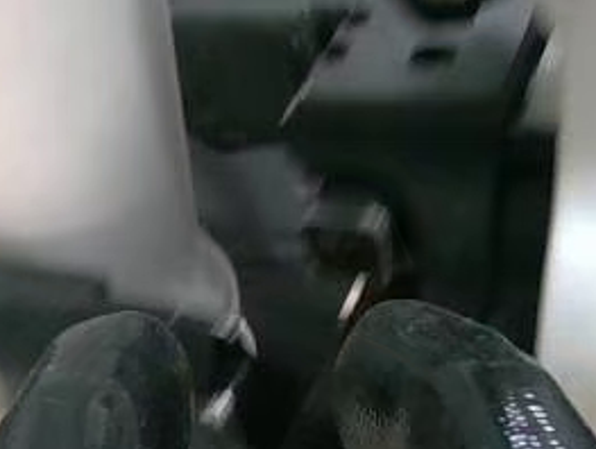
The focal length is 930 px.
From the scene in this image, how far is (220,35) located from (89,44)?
41 mm

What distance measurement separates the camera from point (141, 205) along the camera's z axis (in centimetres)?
15.0

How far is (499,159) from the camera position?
118 millimetres

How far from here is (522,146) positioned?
11.7 cm

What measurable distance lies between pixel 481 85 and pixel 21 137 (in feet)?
0.22

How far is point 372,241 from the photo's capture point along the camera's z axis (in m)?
0.12

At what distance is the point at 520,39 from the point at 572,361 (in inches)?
1.66

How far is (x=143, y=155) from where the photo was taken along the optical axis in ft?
0.48

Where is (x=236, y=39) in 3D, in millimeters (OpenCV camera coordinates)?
(-11, -33, 169)

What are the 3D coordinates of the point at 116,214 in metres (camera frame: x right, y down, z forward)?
(-0.029, -0.002, 0.148)

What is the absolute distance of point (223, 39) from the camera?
0.17 m

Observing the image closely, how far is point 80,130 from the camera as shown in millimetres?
138

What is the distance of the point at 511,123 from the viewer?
11.6 cm

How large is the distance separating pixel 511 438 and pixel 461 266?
54 mm

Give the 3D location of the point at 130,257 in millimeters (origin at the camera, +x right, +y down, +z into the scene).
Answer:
(-28, 6, 152)

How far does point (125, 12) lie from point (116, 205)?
0.03m

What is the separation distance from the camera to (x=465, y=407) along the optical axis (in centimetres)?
7.2
